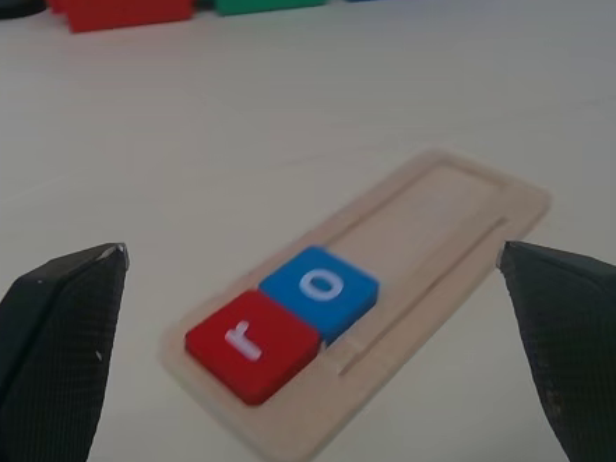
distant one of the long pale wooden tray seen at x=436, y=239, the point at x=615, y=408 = long pale wooden tray seen at x=436, y=239
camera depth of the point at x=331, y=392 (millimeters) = 177
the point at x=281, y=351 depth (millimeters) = 182
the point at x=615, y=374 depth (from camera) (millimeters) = 74
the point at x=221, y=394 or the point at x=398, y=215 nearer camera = point at x=221, y=394
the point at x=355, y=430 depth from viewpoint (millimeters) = 167
